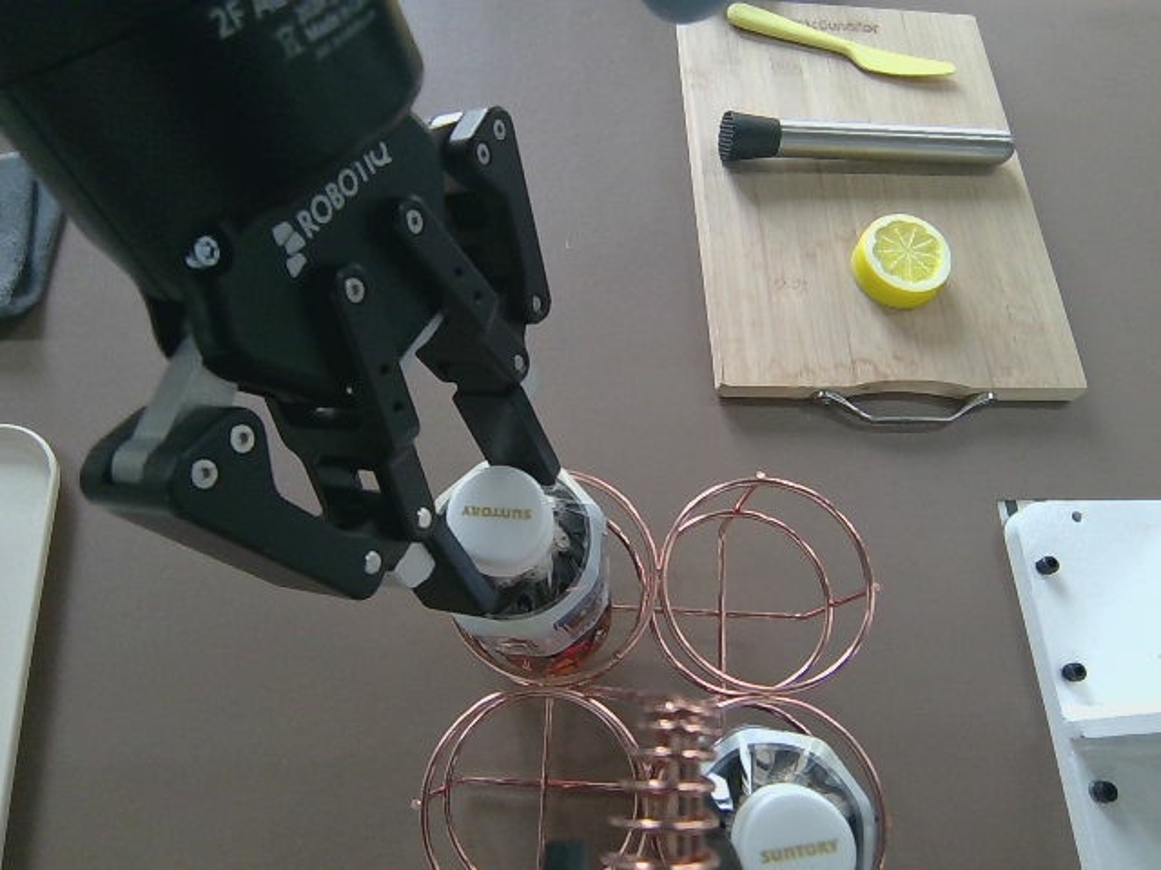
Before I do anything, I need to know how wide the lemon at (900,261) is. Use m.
approx. 0.061 metres
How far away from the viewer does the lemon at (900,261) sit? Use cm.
approx. 53.7 centimetres
